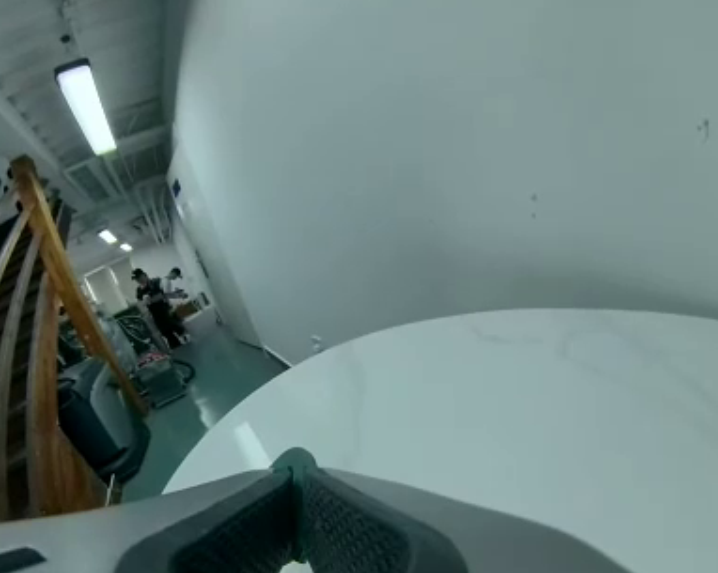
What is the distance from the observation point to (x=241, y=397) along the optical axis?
1.90 metres

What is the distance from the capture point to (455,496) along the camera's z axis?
178 mm

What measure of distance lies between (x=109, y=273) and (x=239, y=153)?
3671mm

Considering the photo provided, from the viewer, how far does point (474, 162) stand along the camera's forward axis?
0.48m

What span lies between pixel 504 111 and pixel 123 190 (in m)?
4.16

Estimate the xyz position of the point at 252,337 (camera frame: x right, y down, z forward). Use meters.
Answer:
(-1.052, 0.493, 2.645)

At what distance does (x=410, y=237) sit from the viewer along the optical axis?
0.67 meters

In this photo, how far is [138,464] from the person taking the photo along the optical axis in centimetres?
121.0

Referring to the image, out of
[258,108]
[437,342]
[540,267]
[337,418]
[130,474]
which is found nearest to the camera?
[337,418]

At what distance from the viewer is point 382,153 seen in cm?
62.8

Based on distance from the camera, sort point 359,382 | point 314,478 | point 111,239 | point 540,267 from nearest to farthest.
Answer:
point 314,478 < point 359,382 < point 540,267 < point 111,239

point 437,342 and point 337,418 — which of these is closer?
point 337,418

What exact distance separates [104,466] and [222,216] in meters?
1.83

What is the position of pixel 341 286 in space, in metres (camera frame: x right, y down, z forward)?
(-0.061, -0.001, 0.999)

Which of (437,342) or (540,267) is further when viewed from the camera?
(540,267)

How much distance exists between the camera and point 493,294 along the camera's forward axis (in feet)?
1.78

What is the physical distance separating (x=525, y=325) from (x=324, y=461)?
1.063 feet

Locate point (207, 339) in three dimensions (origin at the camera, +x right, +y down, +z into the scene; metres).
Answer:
(-2.175, 0.723, 3.650)

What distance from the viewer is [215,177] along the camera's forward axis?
5.472 feet

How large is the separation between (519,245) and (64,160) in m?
3.56

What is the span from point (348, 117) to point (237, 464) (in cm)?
73.7

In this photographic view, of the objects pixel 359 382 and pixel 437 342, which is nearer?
pixel 359 382

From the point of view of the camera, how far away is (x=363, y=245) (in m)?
0.81
